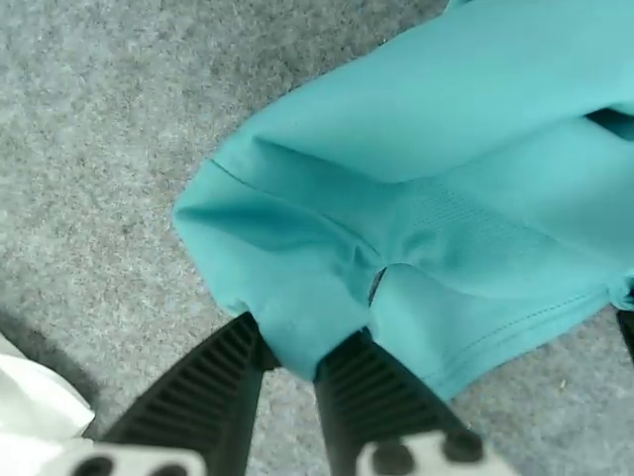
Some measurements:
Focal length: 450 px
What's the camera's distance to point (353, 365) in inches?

4.0 inches

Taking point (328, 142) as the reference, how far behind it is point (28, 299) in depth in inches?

2.6 inches

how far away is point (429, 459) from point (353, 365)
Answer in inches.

1.2 inches

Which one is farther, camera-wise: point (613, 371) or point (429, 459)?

Point (613, 371)

